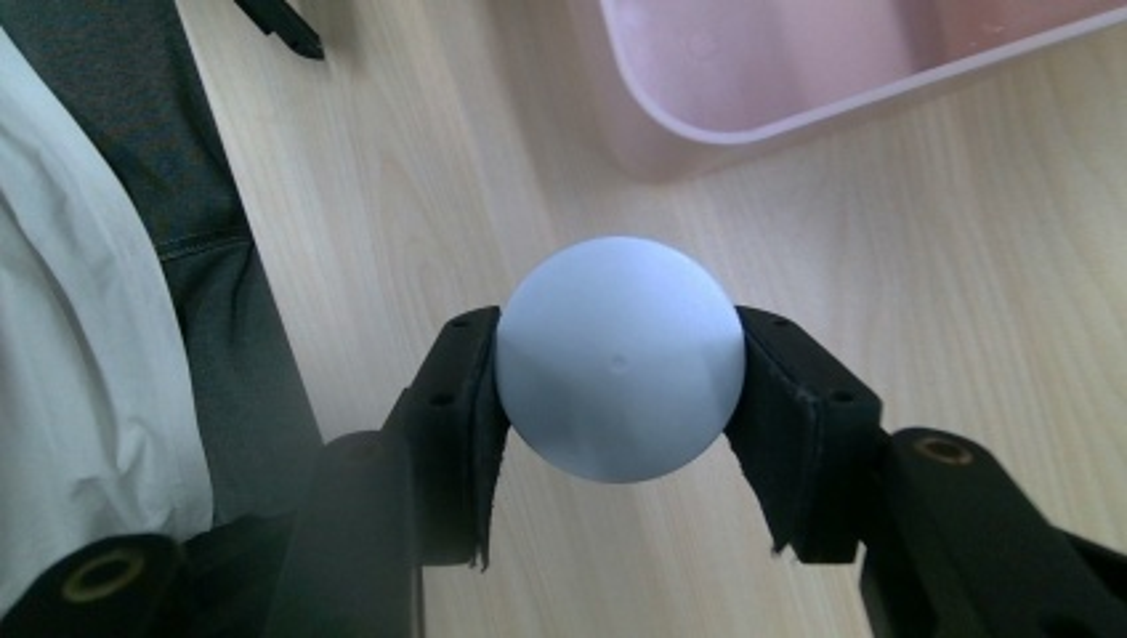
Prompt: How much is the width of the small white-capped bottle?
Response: 39 mm

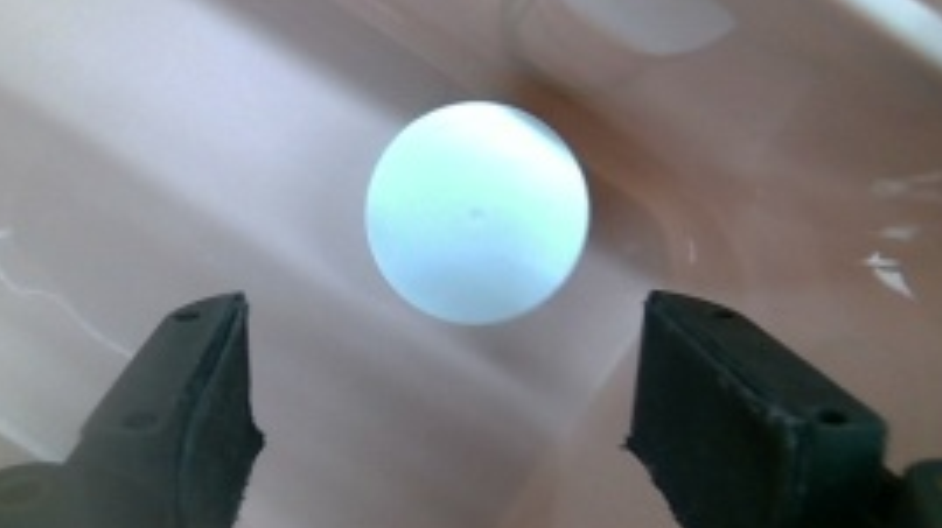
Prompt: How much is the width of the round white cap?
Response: 40 mm

